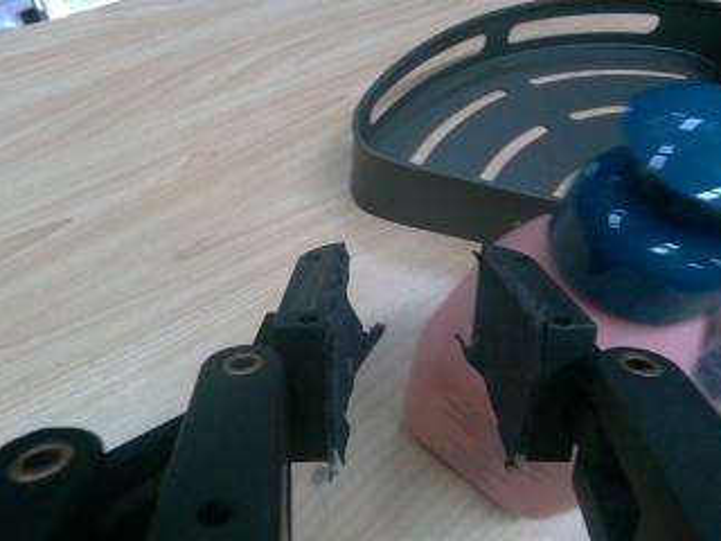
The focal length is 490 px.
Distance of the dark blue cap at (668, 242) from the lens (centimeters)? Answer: 9.8
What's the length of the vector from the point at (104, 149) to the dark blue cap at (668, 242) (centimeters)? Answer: 28.6
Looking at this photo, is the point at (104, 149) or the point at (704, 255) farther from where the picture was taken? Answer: point at (104, 149)
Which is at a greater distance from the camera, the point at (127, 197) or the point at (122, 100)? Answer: point at (122, 100)
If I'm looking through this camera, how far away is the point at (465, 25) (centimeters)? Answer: 29.9
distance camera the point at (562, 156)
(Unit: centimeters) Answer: 29.0
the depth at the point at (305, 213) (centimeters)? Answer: 26.0
